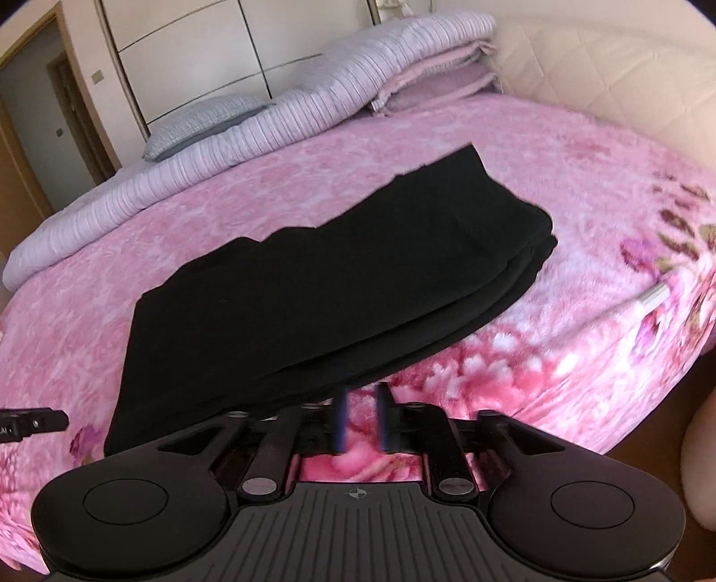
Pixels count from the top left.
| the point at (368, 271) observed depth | 283 mm |
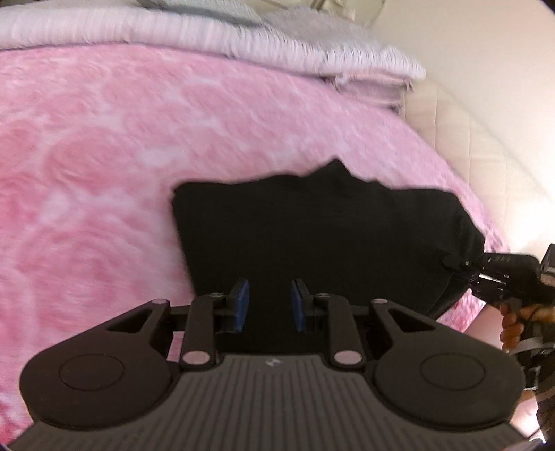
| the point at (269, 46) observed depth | 667 mm |
